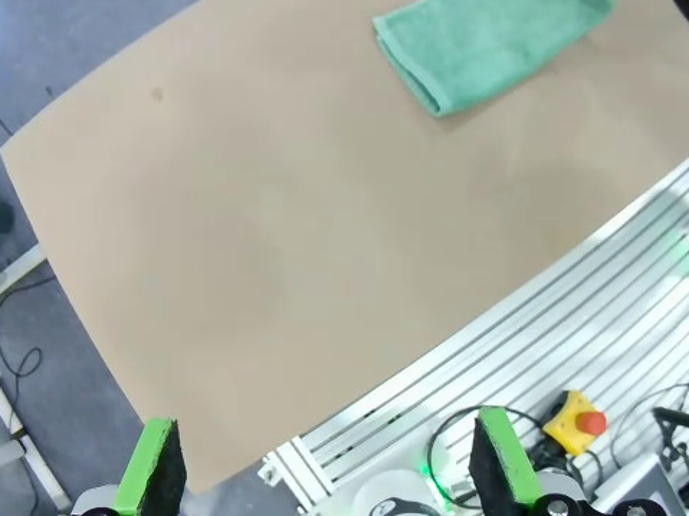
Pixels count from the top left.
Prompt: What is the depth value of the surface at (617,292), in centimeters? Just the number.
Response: 81.1

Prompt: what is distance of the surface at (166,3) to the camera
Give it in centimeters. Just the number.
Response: 162.9

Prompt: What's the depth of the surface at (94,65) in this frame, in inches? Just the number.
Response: 63.3

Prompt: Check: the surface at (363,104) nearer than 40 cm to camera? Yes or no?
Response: No.

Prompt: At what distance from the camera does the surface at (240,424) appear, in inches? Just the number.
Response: 25.3

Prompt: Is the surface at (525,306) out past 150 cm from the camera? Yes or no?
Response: No.

